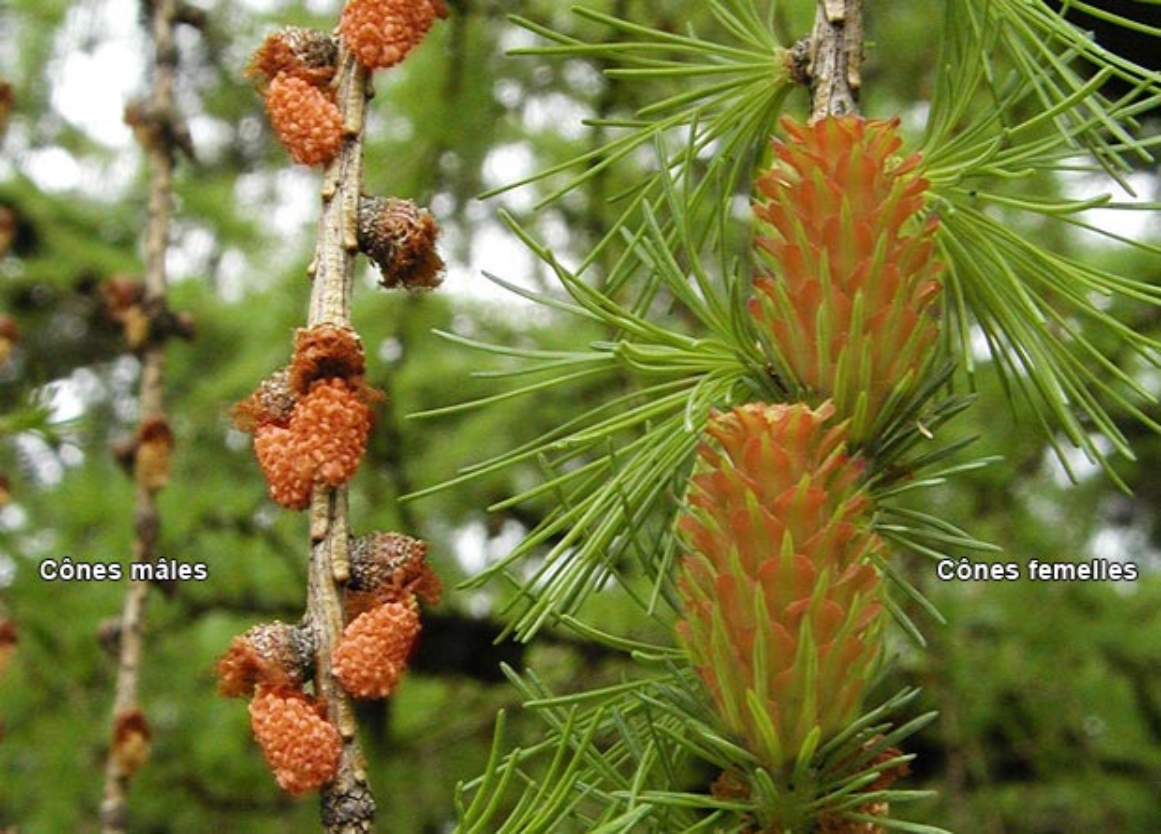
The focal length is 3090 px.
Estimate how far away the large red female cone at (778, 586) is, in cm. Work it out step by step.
Edge pixels: (778, 404), (776, 770)
Real size ≈ 2.5 cm
Size in the image = √((778 - 776)² + (770 - 404)²) = 366 px
Distance from the camera = focal length · real size / size in the image = 3090 · 2.5 / 366 = 21.1 cm
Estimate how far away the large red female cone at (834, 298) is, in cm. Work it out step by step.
Edge pixels: (867, 119), (855, 439)
Real size ≈ 2.3 cm
Size in the image = √((867 - 855)² + (439 - 119)²) = 320 px
Distance from the camera = focal length · real size / size in the image = 3090 · 2.3 / 320 = 22.2 cm
